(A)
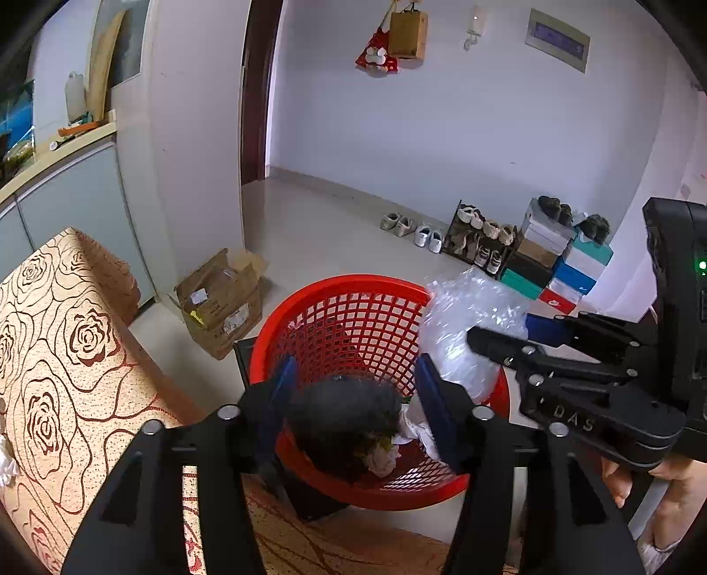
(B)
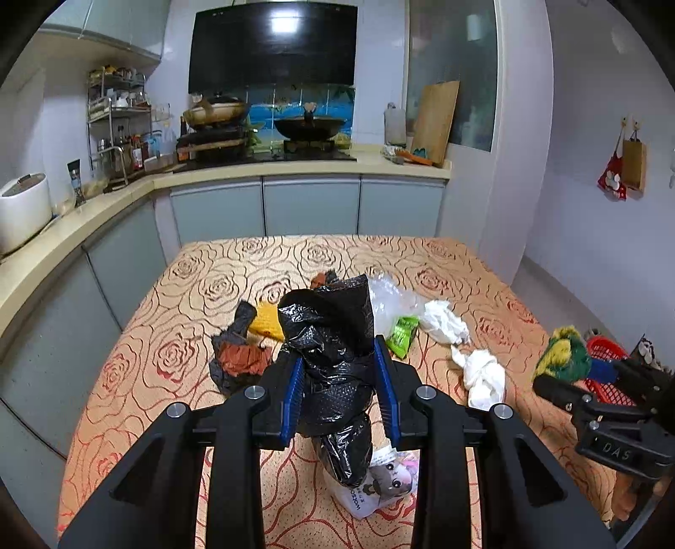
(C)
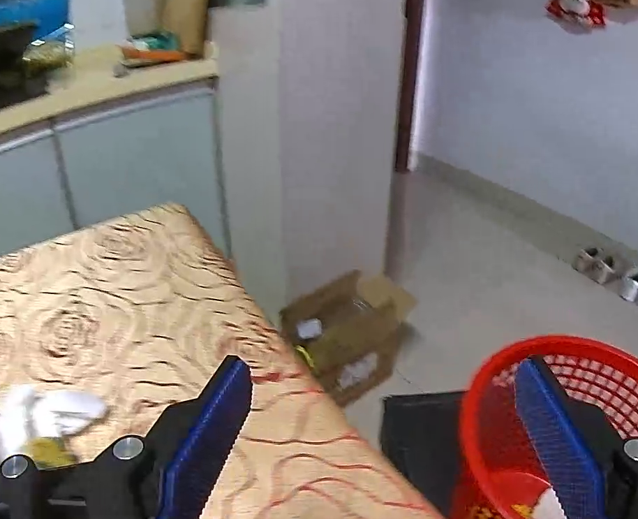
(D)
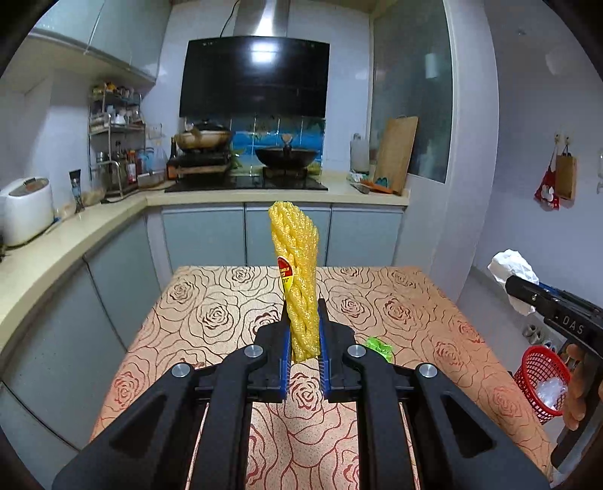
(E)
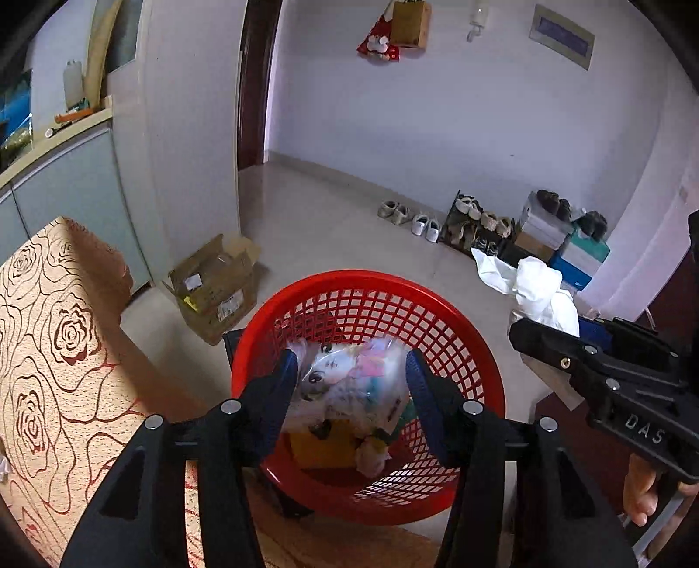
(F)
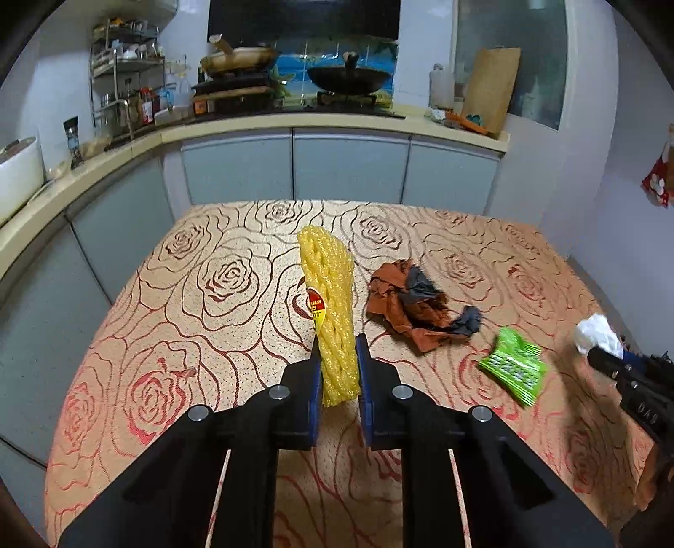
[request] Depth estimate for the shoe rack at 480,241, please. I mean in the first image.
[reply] 141 cm
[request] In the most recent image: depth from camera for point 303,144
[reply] 69 cm
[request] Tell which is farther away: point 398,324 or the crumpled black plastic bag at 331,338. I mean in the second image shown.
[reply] point 398,324
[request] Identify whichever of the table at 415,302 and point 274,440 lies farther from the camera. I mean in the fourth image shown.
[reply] the table at 415,302
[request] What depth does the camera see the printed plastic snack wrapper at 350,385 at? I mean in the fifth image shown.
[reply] 11 cm
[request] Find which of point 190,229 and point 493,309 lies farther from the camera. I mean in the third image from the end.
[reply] point 493,309
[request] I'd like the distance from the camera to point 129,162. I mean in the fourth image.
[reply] 92 cm
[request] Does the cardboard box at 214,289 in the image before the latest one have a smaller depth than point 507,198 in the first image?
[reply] yes
